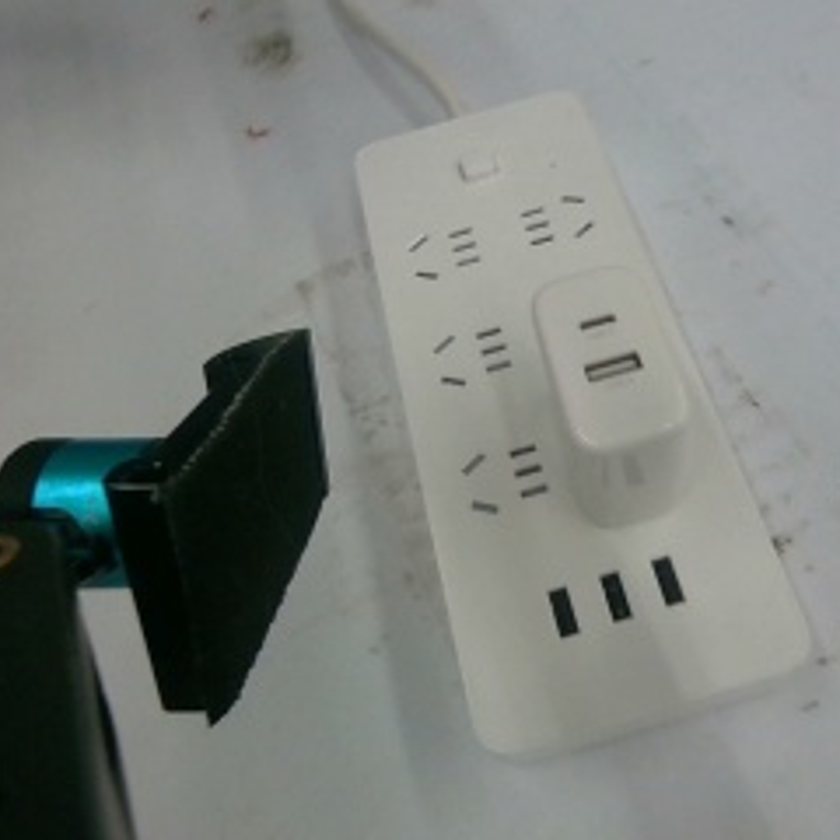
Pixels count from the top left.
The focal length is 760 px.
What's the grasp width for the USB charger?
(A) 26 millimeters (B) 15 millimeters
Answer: A
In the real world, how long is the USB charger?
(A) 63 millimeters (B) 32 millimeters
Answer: A
